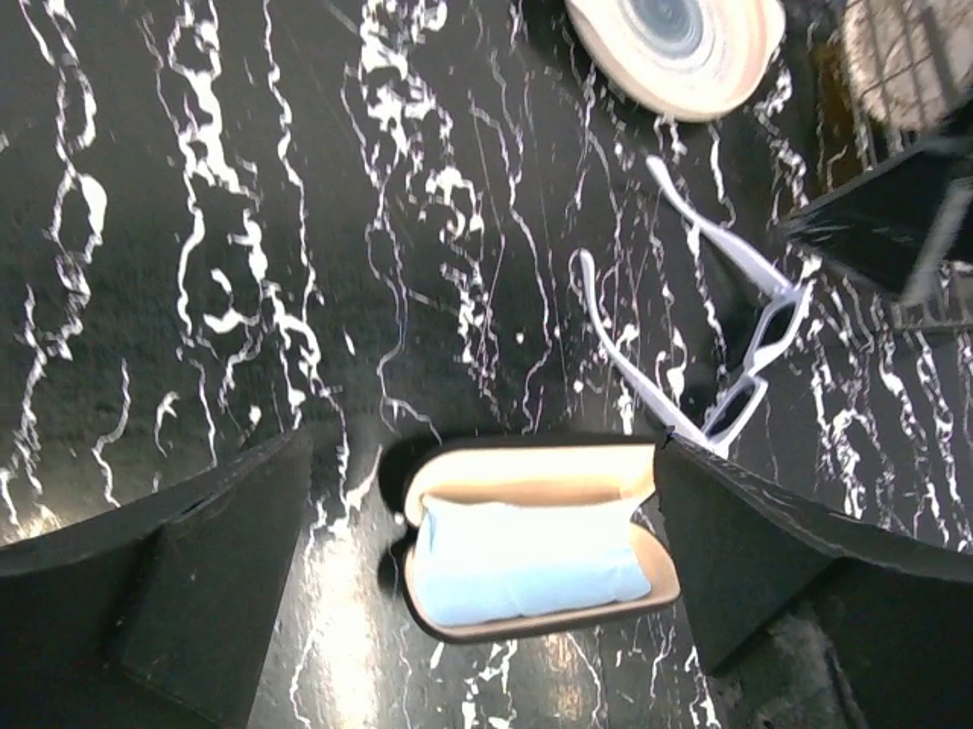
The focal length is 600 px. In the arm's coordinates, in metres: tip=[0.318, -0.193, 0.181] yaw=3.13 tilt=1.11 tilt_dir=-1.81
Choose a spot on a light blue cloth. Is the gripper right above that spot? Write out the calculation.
Light blue cloth: pixel (491, 561)
Going straight down, the gripper lands at: (339, 464)
Offset right in the picture ≈ 0.080 m
Offset up in the picture ≈ -0.049 m
Picture right, in the arm's axes = (cos(yaw), sin(yaw)) = (cos(3.13), sin(3.13)) = (-1.000, 0.012)
Picture up, in the arm's axes = (-sin(yaw), cos(yaw)) = (-0.012, -1.000)
Move = offset right * picture right + offset up * picture up = 0.080 * (-1.000, 0.012) + (-0.049) * (-0.012, -1.000) = (-0.079, 0.050) m
Goal = tip + move = (0.318, -0.193) + (-0.079, 0.050) = (0.239, -0.143) m
Length of the move = sqrt((-0.079)^2 + 0.050^2) = 0.093 m
Lined up (within 0.02 m)? 0.093 >= 0.02, so no
